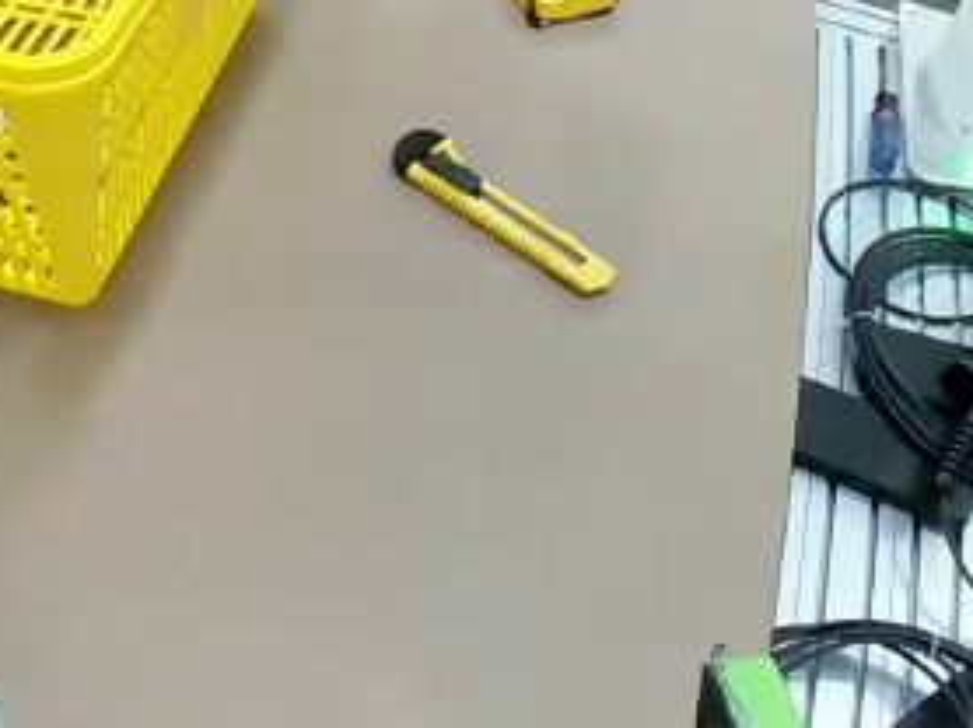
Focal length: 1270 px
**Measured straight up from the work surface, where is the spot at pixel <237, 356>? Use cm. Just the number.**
0.0

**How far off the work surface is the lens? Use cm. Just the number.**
48.7

